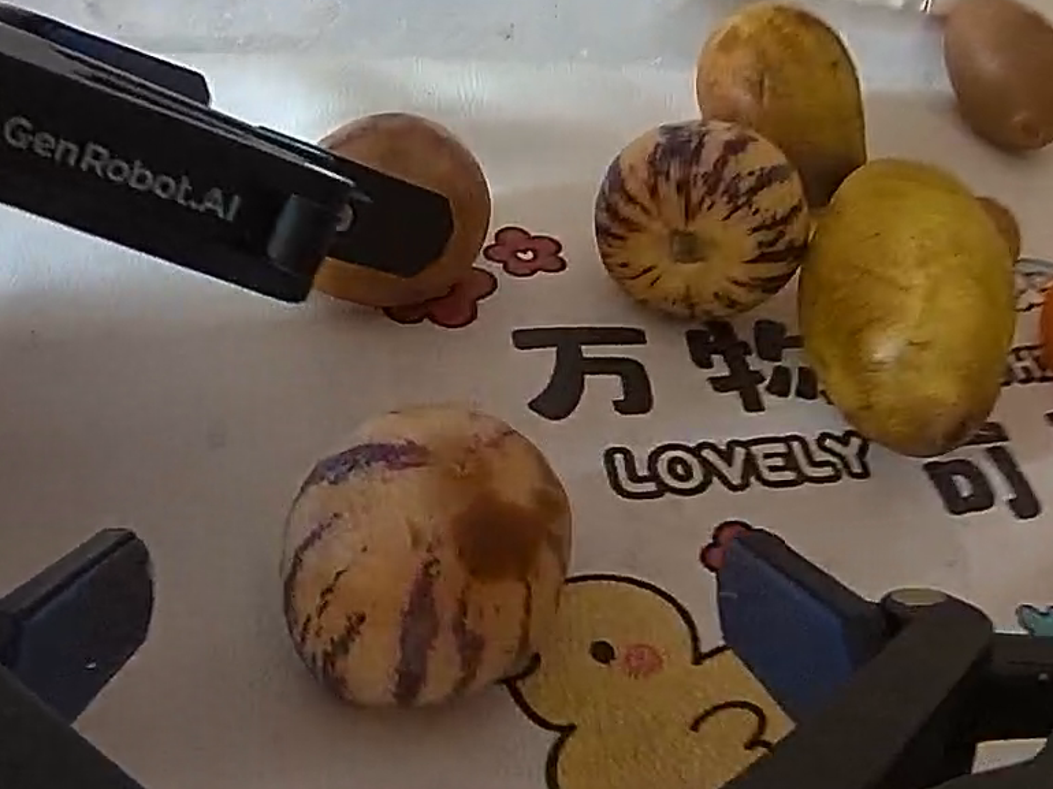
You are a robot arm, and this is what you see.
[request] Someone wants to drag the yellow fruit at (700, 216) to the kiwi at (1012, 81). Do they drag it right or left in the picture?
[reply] right
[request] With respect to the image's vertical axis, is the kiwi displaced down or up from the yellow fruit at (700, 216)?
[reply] up
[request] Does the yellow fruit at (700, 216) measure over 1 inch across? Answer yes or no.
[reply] yes
